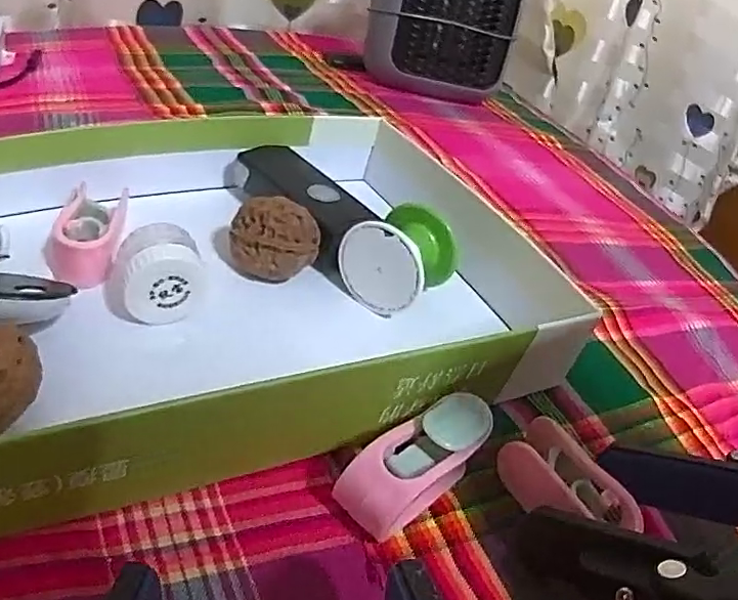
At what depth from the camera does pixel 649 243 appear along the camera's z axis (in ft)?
1.243

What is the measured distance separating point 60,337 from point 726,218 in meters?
1.091

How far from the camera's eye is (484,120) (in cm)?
47.6

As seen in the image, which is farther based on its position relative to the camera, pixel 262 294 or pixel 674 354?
pixel 674 354

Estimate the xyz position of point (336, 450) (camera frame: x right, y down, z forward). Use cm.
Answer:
(-0.9, 4.2, 17.3)

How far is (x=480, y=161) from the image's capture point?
0.393m

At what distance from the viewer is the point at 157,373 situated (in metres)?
0.177

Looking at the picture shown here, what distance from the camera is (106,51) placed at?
1.371ft

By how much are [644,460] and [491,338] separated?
6.3cm

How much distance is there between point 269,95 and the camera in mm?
394

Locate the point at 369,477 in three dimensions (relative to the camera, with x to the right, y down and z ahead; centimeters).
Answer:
(0.0, 4.2, 14.7)

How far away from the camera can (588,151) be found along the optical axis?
0.505 metres

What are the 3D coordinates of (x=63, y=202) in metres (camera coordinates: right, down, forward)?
(-0.119, -0.043, 0.230)

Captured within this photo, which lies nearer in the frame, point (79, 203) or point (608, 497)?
point (608, 497)

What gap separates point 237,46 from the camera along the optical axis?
1.581ft

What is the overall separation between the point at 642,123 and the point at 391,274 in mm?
855

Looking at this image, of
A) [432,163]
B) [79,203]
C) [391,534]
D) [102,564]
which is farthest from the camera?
[432,163]

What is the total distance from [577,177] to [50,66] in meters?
0.372

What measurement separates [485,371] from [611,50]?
2.346 feet

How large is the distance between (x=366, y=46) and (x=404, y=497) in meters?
0.401

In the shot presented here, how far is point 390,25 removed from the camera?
17.38 inches

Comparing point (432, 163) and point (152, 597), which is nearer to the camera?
point (152, 597)

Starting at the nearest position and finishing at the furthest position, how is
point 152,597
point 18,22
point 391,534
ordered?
point 152,597
point 391,534
point 18,22
